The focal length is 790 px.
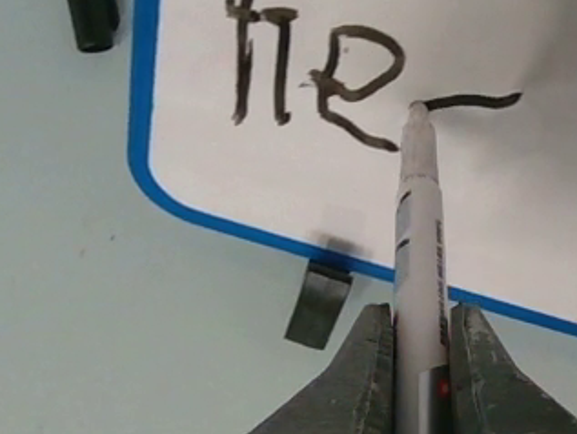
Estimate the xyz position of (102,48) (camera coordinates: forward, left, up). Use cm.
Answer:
(26.0, 5.7, 5.3)

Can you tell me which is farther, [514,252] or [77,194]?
[77,194]

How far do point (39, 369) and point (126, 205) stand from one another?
0.188ft

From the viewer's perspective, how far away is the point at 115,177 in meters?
0.261

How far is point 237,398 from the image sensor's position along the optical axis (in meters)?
0.257

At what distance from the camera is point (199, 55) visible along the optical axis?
7.65 inches

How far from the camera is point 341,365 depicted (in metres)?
0.111

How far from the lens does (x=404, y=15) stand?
0.172 m

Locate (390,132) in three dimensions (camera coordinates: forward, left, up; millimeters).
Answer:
(197, -26, 21)

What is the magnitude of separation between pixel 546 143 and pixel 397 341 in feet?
0.273

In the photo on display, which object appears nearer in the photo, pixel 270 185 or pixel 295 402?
pixel 295 402

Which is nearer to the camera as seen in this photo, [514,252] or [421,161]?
[421,161]

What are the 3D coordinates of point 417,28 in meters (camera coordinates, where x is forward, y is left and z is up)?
(0.173, -0.029, 0.042)

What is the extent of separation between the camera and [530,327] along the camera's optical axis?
0.255 m

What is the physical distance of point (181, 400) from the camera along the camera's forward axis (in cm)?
25.8

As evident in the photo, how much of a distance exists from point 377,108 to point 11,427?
15.5cm

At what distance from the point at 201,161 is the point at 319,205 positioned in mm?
34

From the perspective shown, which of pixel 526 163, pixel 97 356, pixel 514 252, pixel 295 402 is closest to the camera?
pixel 295 402

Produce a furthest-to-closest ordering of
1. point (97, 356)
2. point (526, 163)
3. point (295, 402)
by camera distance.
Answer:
point (97, 356) → point (526, 163) → point (295, 402)

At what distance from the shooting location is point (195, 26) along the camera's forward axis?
0.619 ft

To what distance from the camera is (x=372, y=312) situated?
13.8 centimetres

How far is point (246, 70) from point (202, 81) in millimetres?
12

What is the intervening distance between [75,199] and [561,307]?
15.5 centimetres
